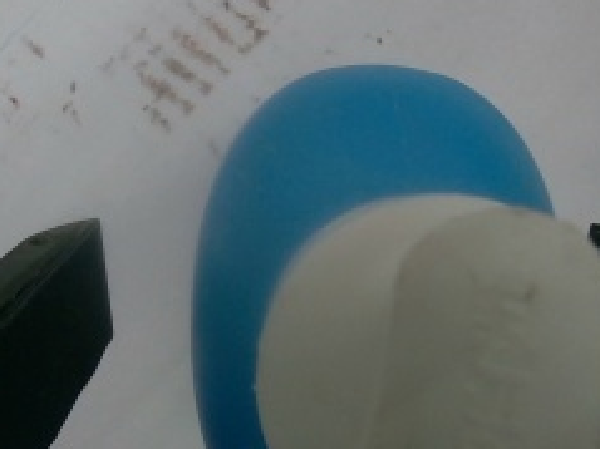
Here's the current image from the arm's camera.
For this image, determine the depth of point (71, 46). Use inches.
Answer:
8.8 in or so.
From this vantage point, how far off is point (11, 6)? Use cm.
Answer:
22.2 cm.
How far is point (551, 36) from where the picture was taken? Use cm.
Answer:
Its depth is about 23.5 cm.
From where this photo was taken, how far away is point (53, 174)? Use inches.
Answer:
About 9.0 in.
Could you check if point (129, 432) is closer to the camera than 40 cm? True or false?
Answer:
True.
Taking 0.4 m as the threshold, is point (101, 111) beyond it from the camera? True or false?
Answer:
False.
